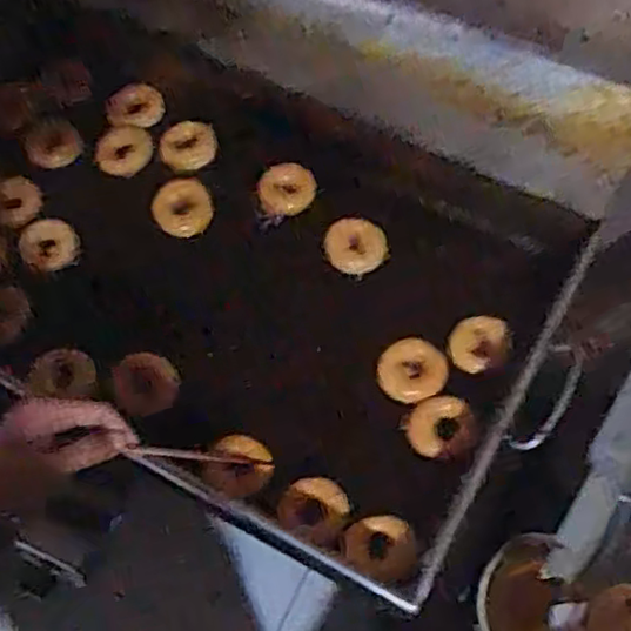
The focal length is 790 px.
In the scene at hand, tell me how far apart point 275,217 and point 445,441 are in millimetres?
365

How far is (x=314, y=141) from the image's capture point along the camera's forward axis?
1.001 meters

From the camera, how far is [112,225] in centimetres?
102.7

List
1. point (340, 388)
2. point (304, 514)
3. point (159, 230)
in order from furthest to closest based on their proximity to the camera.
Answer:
point (159, 230)
point (340, 388)
point (304, 514)

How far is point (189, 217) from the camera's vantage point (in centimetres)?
102.8

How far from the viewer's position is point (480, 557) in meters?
1.049

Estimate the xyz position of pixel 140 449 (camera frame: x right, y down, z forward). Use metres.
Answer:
(-0.135, 0.104, 0.606)

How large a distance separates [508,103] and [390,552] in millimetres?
512

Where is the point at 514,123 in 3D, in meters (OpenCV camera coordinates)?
(0.225, -0.215, 0.911)

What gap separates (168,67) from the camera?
1.042 meters

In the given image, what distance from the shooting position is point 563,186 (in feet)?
3.024

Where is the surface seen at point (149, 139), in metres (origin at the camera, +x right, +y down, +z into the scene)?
(-0.217, -0.228, 1.057)

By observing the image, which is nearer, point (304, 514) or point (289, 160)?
point (304, 514)

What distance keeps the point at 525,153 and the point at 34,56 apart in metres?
0.630

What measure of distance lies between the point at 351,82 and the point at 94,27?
1.095ft

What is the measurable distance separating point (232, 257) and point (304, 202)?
118 millimetres

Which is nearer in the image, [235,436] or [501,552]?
[235,436]

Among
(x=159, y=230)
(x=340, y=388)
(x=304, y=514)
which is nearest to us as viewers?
(x=304, y=514)

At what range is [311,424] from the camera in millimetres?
913

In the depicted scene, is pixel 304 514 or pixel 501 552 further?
pixel 501 552

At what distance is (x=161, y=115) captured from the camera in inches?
41.82

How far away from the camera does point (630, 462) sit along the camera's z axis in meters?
0.879

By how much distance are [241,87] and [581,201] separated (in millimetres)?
441
